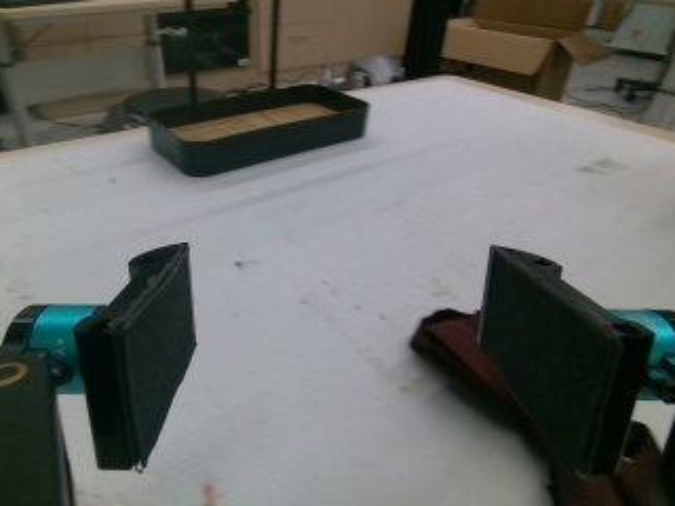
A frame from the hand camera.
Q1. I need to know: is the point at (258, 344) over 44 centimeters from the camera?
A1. No

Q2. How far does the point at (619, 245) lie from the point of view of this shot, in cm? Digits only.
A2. 32.2

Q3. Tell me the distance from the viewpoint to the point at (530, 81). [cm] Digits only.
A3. 189.6

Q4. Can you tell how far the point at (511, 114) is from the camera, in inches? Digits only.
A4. 21.9

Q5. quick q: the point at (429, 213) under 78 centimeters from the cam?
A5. Yes

